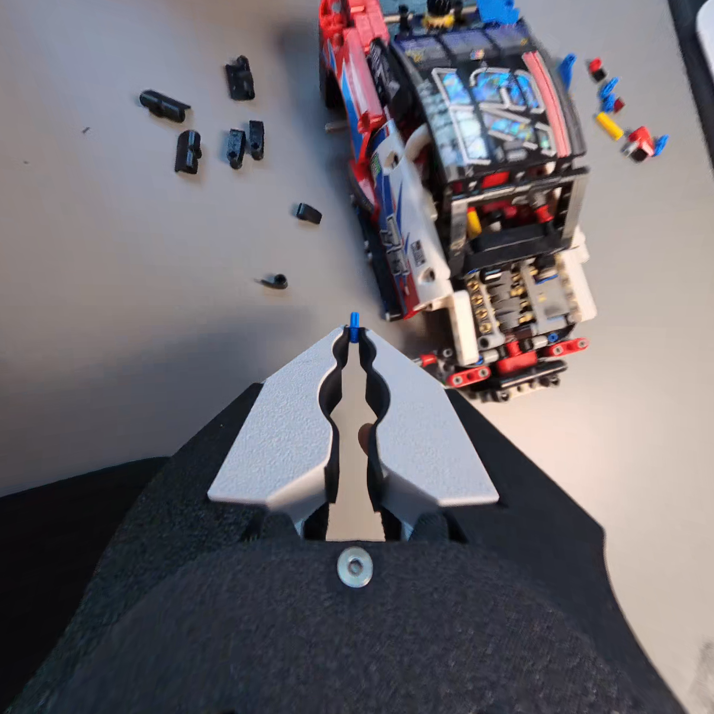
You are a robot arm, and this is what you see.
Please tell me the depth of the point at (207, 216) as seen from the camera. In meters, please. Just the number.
0.19
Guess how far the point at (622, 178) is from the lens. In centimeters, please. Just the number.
22
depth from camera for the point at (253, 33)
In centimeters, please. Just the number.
20
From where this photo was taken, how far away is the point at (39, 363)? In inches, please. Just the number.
7
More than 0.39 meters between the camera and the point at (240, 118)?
No.
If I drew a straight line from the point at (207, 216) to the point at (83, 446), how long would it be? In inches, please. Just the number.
6
